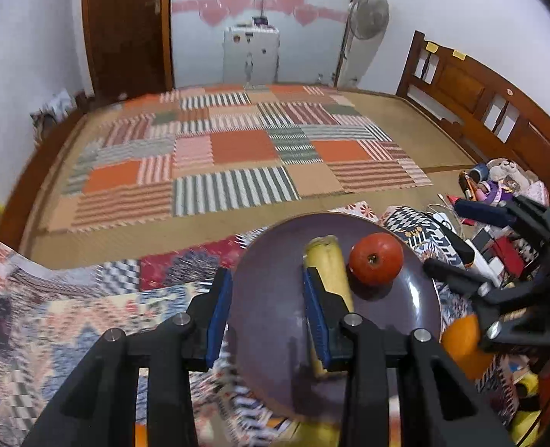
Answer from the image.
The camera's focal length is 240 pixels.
* **the yellow banana-like fruit at <328, 265> observed depth:** 0.179 m
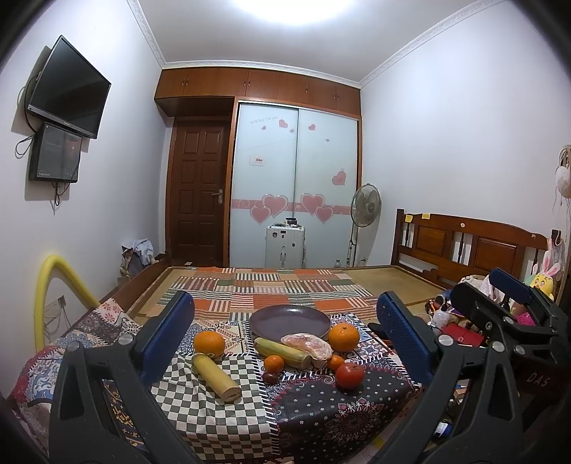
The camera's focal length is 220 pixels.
* **the empty purple plate at <289, 322> observed depth:** 0.516 m
